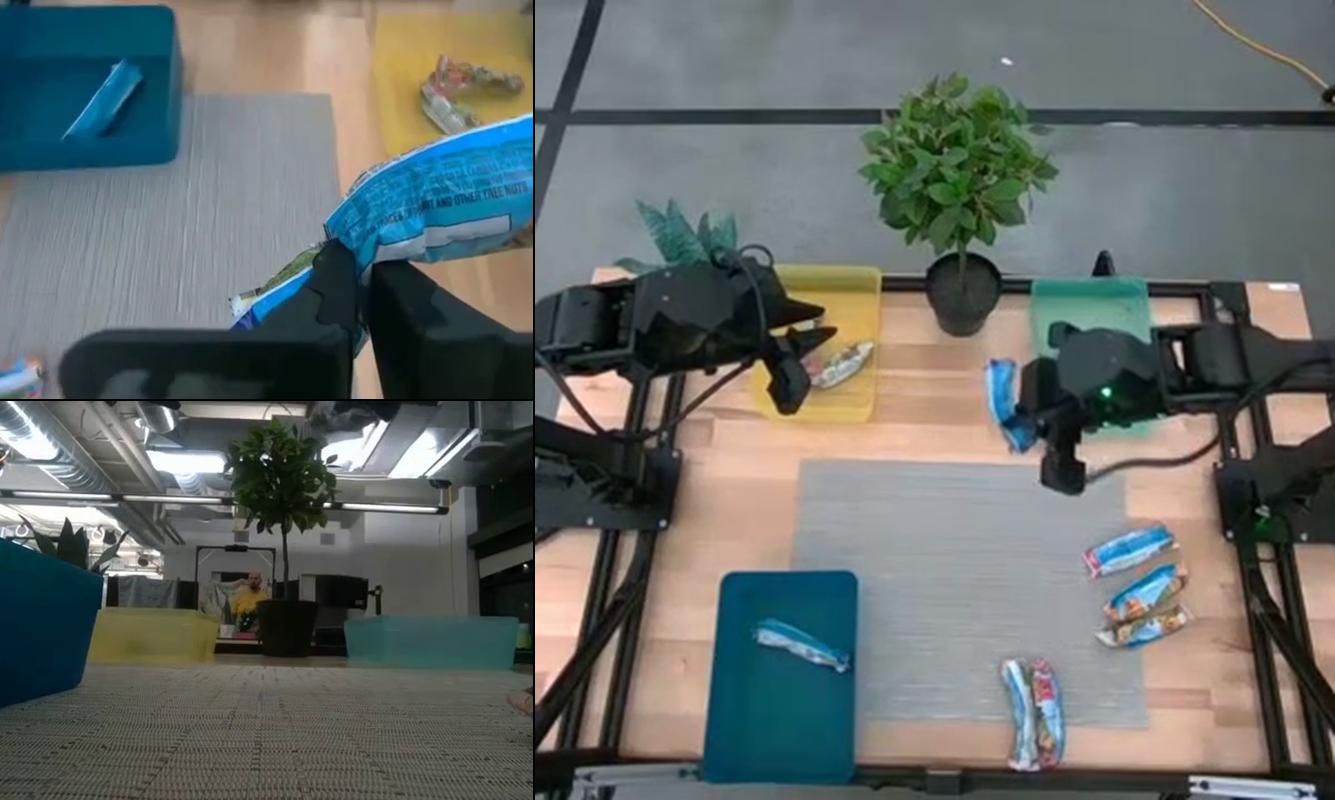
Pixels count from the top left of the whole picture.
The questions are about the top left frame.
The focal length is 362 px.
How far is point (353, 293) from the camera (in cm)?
7.2
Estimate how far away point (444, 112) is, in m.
0.45
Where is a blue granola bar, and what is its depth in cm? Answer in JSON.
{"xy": [487, 202], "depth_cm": 8.7}
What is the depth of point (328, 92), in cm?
47.3
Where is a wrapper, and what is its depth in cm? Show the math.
Position in the image: (352, 238)
Endpoints: (466, 133), (485, 252)
Span in pixels = √((485 - 466)² + (252 - 133)²) = 121 px
Actual span ≈ 3.1 cm
Distance from the camera = focal length · actual span / span in pixels = 362 · 3.1 / 121 = 9.3 cm
